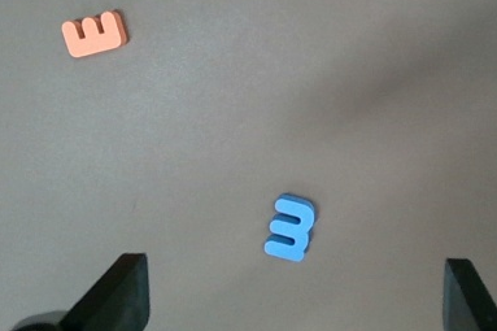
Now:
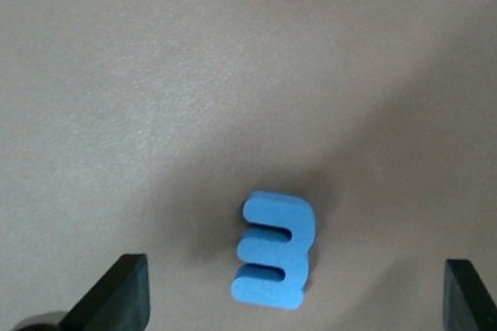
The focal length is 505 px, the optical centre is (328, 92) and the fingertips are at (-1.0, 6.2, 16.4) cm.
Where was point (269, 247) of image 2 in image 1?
[287, 226]
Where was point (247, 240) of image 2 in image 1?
[275, 221]
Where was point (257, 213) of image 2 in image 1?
[282, 207]
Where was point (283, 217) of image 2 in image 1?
[296, 211]
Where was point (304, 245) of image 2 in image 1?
[306, 227]
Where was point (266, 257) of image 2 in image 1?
[285, 231]
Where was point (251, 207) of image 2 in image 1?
[278, 203]
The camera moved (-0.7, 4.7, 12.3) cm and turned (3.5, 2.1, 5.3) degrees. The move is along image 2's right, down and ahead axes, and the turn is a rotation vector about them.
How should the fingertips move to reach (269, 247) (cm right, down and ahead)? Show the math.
In image 1: (287, 226)
Lens distortion: small, but there's too little parallax to triangulate reliably
Estimated depth ≈ 16.5 cm
Right of the camera = (x - centre x) · depth / focal length = (269 - 328) · 16.5 / 505 = -1.9 cm
Down from the camera = (y - centre y) · depth / focal length = (247 - 92) · 16.5 / 505 = 5.1 cm
From the fingertips = (right, down, depth) - fingertips = (-1.9, 5.1, 16.5) - (-1.0, 6.2, 16.4) = (-0.9, -1.1, 0.1) cm
If I closed now, would that point be between the fingertips? maybe
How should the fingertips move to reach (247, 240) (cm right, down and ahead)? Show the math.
In image 1: (275, 221)
Lens distortion: small
With the camera's turn undone = (275, 221) rotated by (-3.5, -2.1, -5.3) degrees = (269, 260)
Parallax in x = 269 - 247 = 22 px
Pixels from centre = 269 - 328 = -59 px
Depth = (focal length · move right - pixels from centre · move ahead) / parallax = (505 · (-0.7) - (-59) · 12.3) / 22 = (-353.5 - (-725.7)) / 22 = 372.2 / 22 = 16.9 cm
Right of the camera = (x - centre x) · depth / focal length = (247 - 328) · 16.9 / 505 = -2.7 cm
Down from the camera = (y - centre y) · depth / focal length = (240 - 92) · 16.9 / 505 = 5.0 cm
From the fingertips = (right, down, depth) - fingertips = (-2.7, 5.0, 16.9) - (-1.0, 6.2, 16.4) = (-1.7, -1.2, 0.5) cm
If I closed now, would that point be between the fingertips? maybe
